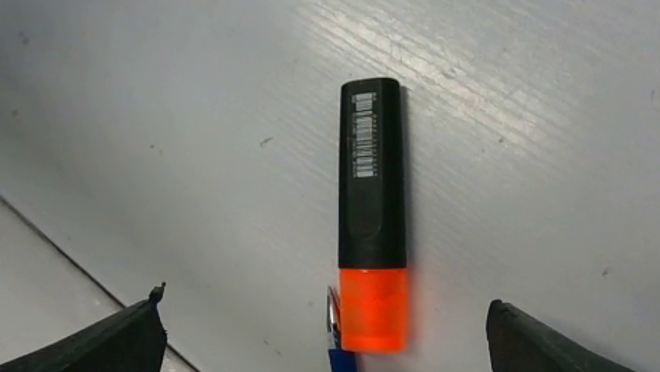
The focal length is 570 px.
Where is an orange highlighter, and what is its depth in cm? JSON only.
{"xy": [372, 214], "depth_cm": 21.4}
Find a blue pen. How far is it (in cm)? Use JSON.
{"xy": [343, 368], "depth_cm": 22.8}
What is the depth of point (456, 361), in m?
0.218
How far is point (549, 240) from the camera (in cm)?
20.3
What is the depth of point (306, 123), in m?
0.239
